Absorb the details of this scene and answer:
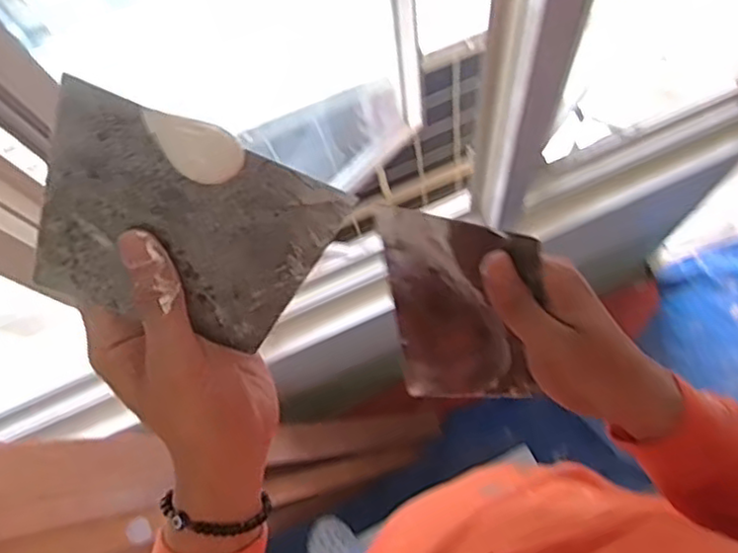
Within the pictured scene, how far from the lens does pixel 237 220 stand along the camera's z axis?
13.51 inches

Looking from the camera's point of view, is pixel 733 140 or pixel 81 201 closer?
pixel 81 201

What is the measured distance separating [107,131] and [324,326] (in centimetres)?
97.6

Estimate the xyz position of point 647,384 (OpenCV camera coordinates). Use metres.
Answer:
(0.160, 0.062, 0.377)

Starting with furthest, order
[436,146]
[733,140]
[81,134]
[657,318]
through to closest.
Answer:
1. [657,318]
2. [436,146]
3. [733,140]
4. [81,134]

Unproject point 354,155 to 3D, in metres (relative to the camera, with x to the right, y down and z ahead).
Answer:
(-0.026, -0.214, 1.193)

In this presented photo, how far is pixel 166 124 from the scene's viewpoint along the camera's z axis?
1.042 ft

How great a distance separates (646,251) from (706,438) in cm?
163.6

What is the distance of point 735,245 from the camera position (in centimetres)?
203.3

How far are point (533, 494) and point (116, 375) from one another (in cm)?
28.9

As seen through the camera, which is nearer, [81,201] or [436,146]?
[81,201]

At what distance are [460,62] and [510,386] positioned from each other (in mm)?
965

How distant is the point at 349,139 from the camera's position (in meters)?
1.17

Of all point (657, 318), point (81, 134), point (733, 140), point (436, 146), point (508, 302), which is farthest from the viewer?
point (657, 318)

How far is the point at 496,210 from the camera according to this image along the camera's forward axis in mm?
1105

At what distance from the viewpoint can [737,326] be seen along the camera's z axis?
6.468 feet

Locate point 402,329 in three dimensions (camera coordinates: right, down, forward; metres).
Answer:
(0.022, 0.034, 0.434)

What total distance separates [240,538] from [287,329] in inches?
35.35

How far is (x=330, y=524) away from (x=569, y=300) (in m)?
1.23

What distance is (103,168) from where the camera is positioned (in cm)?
32.5

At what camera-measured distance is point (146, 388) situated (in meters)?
0.33

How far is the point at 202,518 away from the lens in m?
0.36
